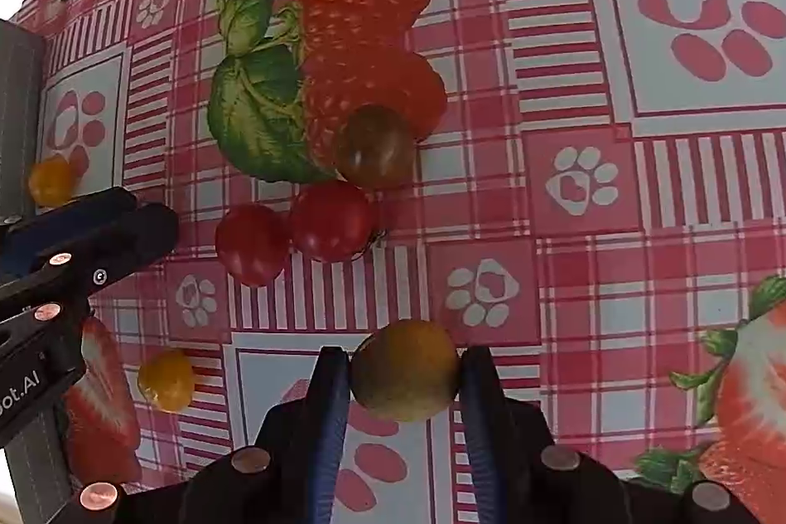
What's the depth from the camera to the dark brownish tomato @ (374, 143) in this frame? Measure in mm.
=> 129 millimetres
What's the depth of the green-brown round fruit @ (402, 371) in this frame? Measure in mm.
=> 111 millimetres
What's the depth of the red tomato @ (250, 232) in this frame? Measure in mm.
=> 140 millimetres
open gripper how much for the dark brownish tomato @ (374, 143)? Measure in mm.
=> 21 millimetres
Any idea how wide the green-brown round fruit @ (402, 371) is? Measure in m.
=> 0.024 metres
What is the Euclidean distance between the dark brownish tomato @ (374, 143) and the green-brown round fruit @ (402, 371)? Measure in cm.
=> 5.7 centimetres
